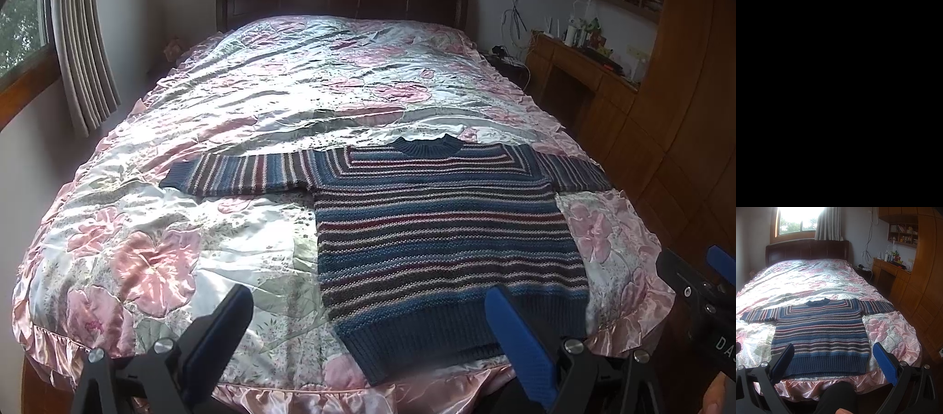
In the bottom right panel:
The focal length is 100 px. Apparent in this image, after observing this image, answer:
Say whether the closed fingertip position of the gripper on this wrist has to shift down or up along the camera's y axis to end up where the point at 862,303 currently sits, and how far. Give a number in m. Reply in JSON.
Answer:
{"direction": "up", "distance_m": 0.098}

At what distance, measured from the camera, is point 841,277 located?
117.8 cm

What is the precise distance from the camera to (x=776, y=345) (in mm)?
385

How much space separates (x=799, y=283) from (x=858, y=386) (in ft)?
3.529

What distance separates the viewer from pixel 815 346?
1.370ft

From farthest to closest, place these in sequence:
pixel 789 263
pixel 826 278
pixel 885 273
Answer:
pixel 885 273 > pixel 789 263 > pixel 826 278

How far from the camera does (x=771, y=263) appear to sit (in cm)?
152.2

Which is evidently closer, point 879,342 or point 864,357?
point 864,357

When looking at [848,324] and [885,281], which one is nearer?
[848,324]

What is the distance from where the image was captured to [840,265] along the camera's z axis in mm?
1577

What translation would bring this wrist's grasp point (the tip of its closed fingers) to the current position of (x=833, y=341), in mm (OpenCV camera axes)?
(-23, 103, 320)

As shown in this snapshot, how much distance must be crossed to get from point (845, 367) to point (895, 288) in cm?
181.4

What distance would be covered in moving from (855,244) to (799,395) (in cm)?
254.0

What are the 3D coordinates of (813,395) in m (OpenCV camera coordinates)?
(-0.097, 0.335, 0.269)

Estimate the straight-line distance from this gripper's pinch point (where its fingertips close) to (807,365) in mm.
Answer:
307

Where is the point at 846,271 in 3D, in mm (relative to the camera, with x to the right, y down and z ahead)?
(109, -606, 1421)

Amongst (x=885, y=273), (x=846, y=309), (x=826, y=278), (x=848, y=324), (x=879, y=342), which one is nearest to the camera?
(x=879, y=342)

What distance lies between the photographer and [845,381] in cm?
32.2

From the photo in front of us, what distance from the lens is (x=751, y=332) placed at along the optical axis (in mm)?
407

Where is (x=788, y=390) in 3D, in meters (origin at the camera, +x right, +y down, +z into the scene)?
(-0.202, 0.321, 0.255)

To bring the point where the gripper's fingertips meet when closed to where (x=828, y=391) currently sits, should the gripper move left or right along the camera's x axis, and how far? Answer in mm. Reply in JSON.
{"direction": "left", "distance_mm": 29}

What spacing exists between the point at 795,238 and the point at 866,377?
2341 millimetres

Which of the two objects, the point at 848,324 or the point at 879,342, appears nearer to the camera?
the point at 879,342

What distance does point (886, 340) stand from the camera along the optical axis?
470 mm

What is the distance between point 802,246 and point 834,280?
1264 mm

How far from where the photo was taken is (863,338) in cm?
46.1

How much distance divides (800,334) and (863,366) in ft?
1.108
